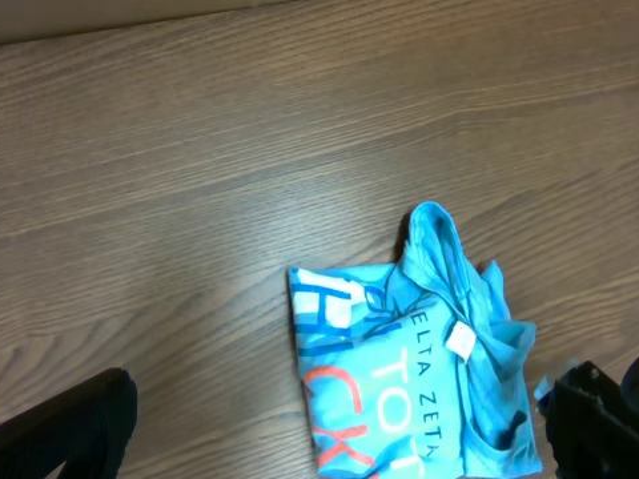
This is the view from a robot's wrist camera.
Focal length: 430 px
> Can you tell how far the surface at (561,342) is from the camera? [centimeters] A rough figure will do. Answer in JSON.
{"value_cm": 44}
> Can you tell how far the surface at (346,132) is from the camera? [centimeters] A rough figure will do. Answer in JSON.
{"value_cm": 43}
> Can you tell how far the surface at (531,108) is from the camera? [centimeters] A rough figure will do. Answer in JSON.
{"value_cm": 47}
